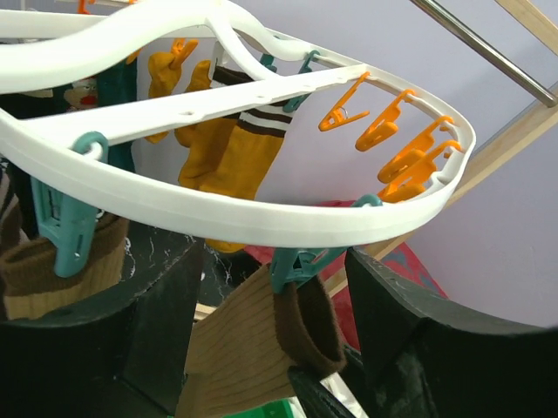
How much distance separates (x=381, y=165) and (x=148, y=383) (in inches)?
32.05

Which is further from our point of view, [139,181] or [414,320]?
[139,181]

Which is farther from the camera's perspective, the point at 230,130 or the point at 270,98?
the point at 230,130

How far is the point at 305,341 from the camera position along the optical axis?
15.4 cm

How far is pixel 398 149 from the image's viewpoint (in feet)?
2.650

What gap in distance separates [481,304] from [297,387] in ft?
2.710

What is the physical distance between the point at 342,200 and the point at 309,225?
0.803 meters

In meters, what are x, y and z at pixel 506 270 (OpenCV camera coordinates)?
(0.526, 0.135, 0.780)

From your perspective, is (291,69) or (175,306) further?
(291,69)

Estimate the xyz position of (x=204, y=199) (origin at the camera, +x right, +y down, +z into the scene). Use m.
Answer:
(-0.025, -0.004, 0.110)

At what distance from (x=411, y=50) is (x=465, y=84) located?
169 millimetres

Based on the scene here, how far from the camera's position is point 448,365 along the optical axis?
2.65 inches

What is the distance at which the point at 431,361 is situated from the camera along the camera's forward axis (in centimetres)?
7.4

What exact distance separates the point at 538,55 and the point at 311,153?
495mm

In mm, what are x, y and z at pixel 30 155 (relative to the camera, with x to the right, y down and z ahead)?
(-82, -19, 110)

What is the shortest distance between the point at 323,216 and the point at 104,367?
0.081 meters

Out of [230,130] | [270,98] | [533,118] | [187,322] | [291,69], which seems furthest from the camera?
[291,69]

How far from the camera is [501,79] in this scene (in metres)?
0.712

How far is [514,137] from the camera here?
13.22 inches

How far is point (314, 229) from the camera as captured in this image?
0.124m

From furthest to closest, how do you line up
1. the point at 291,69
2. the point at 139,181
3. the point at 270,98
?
the point at 291,69 → the point at 270,98 → the point at 139,181

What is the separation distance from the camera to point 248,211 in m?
0.113

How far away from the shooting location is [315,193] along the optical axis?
2.845ft
